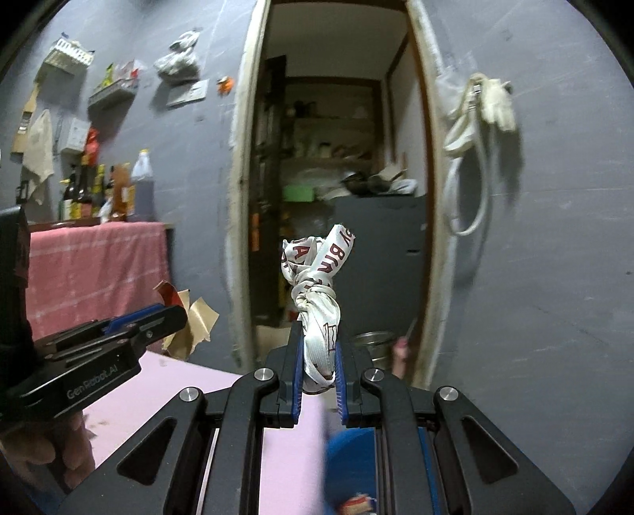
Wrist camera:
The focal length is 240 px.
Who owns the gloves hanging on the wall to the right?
Can't tell from the photo
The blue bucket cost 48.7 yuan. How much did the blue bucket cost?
48.7 yuan
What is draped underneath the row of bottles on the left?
A reddish-pink cloth
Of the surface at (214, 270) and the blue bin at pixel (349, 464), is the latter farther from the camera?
No.
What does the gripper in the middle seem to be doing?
It seems to be holding up a bundled white strap with dark lettering between its jaws.
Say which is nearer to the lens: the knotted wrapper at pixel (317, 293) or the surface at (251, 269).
The knotted wrapper at pixel (317, 293).
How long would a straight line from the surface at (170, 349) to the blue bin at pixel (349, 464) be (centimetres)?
About 36.9 centimeters.
